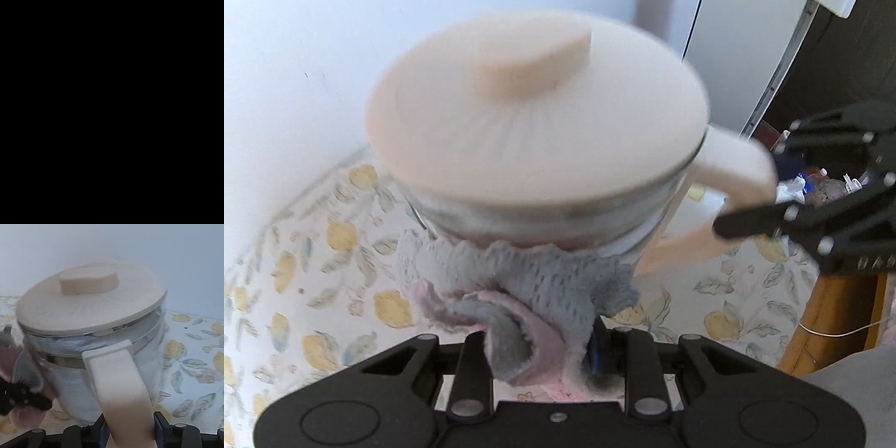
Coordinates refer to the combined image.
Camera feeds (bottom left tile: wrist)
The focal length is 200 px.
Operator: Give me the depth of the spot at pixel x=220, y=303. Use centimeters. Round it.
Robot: 40 cm
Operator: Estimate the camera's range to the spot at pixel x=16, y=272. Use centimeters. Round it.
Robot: 61 cm
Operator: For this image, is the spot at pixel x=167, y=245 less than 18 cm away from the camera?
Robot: no
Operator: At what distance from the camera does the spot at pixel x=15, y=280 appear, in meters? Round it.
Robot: 0.64 m
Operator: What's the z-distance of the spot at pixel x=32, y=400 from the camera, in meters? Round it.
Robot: 0.20 m
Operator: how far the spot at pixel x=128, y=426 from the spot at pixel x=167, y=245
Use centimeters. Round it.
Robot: 38 cm
